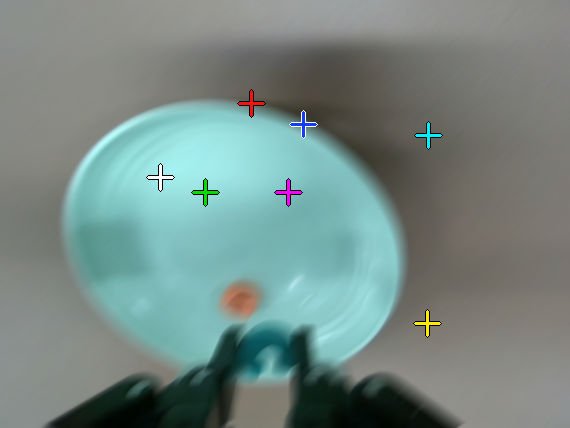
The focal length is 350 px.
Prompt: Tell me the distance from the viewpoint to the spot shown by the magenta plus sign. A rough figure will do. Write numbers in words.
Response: eight inches

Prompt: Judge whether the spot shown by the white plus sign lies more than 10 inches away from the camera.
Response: no

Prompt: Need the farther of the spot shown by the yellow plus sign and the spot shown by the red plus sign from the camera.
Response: the spot shown by the yellow plus sign

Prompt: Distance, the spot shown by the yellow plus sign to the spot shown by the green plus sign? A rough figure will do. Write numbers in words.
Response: seven inches

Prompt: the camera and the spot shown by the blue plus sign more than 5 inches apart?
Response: yes

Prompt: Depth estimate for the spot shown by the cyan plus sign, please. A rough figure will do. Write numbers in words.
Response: seven inches

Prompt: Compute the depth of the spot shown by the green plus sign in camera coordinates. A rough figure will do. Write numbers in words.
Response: eight inches

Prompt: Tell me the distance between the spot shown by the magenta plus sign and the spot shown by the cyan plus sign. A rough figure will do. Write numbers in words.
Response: three inches

